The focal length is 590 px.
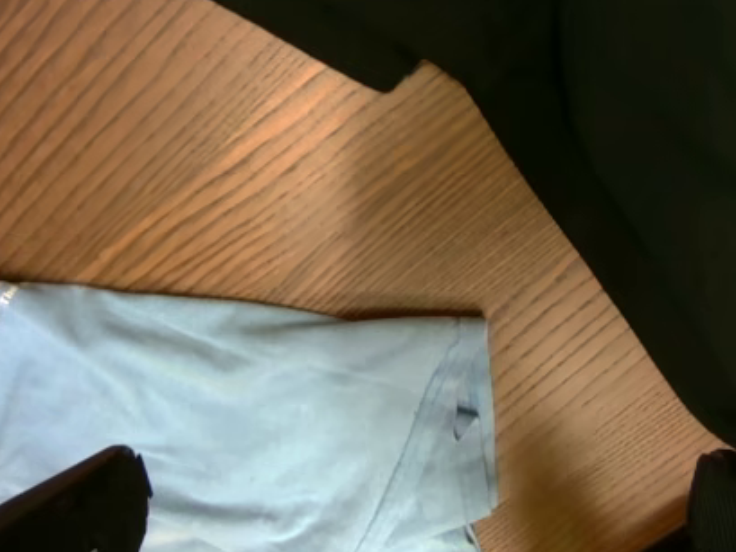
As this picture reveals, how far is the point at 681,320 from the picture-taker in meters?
0.33

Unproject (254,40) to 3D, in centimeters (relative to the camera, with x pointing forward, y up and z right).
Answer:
(29.5, 11.8, -5.6)

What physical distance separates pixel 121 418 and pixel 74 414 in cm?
2.7

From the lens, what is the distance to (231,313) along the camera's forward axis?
33.6 centimetres

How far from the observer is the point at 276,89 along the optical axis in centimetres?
30.1

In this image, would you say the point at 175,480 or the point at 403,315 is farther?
the point at 175,480

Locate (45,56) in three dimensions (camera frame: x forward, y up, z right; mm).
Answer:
(301, 110, -159)

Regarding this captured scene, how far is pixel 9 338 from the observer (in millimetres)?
346

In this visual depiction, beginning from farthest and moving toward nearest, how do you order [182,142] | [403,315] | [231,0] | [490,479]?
[490,479] → [403,315] → [182,142] → [231,0]

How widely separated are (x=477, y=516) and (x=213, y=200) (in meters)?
0.25

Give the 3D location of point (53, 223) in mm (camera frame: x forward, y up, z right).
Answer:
(327, 28, -168)

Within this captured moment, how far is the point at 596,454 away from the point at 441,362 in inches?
4.66

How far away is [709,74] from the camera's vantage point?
282mm

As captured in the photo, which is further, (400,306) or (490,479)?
(490,479)

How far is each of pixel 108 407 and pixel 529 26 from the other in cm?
31.6

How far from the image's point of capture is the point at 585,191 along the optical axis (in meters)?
0.31

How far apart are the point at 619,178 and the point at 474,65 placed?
9.9cm

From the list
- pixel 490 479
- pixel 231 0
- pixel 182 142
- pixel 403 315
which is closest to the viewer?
pixel 231 0

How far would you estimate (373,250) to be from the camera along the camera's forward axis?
324 millimetres

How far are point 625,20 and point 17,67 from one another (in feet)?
1.00

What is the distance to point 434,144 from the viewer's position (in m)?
0.30

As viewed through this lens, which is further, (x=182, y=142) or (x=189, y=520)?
(x=189, y=520)

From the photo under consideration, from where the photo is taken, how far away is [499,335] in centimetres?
33.6
